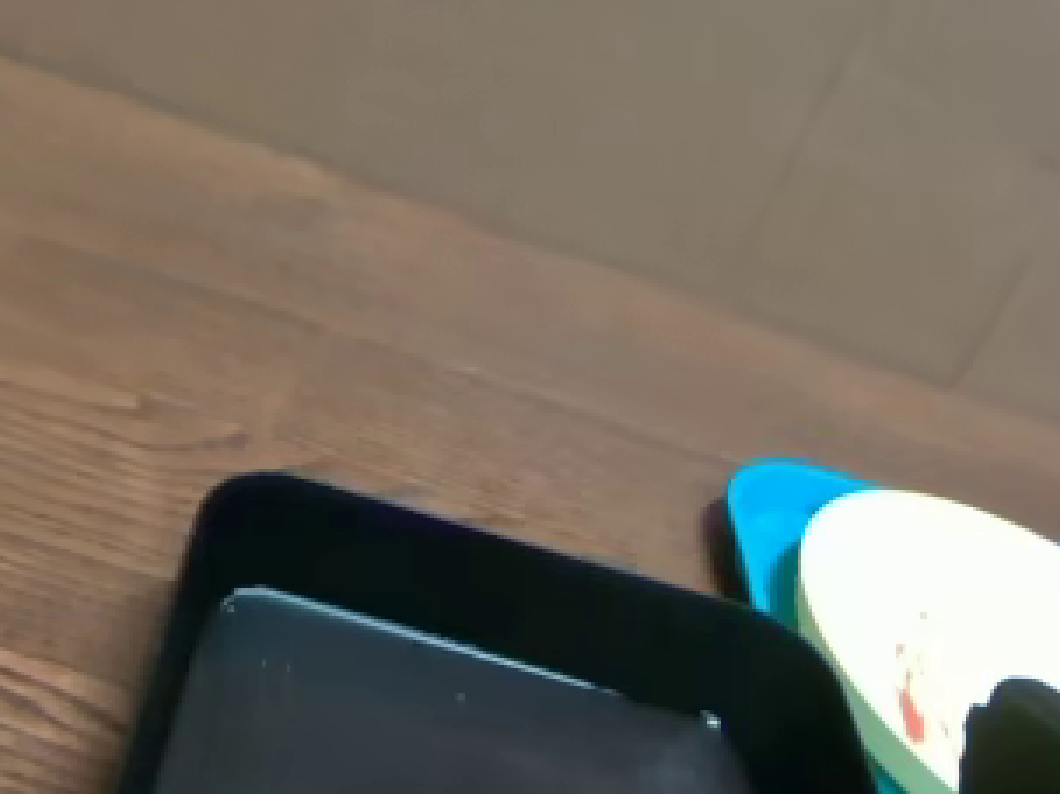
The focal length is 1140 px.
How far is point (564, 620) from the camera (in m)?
0.336
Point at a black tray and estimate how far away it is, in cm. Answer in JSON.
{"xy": [439, 694], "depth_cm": 32.5}
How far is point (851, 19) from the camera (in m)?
0.567
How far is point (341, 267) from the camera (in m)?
0.530
